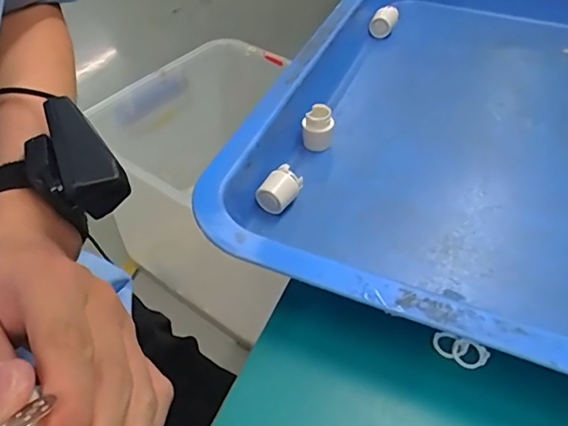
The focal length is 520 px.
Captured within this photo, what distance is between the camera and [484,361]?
0.257 meters

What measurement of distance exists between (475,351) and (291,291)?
9.4 centimetres

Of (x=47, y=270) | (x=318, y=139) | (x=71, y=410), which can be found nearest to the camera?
(x=71, y=410)

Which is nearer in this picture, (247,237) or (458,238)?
(247,237)

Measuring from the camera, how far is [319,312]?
27.4 centimetres

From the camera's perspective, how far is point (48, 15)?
360mm

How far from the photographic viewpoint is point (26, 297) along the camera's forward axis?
0.606 ft

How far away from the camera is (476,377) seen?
0.256 meters

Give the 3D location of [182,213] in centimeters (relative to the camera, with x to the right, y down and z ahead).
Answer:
(-20.6, 0.0, 103.4)

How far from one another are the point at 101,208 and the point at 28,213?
0.037 meters

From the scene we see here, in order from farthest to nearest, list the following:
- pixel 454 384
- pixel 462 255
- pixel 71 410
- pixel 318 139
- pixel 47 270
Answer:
pixel 318 139 → pixel 462 255 → pixel 454 384 → pixel 47 270 → pixel 71 410

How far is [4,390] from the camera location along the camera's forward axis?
0.475ft

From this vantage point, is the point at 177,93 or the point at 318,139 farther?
the point at 177,93

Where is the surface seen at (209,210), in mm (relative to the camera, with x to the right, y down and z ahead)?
(-40, -1, 273)

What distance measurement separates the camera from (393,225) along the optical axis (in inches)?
12.64

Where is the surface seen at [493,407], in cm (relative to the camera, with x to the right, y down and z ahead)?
(9.8, 9.2, 25.5)

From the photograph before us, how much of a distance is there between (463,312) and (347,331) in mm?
61

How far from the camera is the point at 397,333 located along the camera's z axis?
0.876ft

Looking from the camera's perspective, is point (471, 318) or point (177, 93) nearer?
point (471, 318)

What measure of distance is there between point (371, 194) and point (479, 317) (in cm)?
13.3

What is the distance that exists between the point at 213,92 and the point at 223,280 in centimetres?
47.2

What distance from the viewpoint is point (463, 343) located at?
259 millimetres
